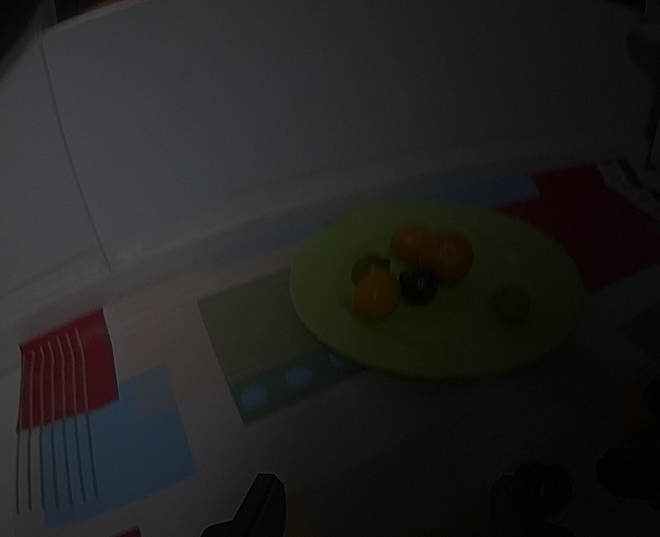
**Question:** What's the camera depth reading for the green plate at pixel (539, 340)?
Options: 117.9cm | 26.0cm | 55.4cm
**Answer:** 26.0cm

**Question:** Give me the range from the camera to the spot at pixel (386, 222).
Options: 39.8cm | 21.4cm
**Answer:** 39.8cm

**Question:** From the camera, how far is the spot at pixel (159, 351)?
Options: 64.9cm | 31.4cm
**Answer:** 31.4cm

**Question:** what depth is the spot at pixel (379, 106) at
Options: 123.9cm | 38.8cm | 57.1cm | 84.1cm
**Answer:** 38.8cm

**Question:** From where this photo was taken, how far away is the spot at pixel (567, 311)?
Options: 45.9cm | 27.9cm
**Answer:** 27.9cm

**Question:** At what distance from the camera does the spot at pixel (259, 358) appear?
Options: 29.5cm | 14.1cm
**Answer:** 29.5cm

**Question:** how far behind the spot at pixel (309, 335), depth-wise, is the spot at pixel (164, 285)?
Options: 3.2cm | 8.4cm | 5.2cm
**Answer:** 5.2cm

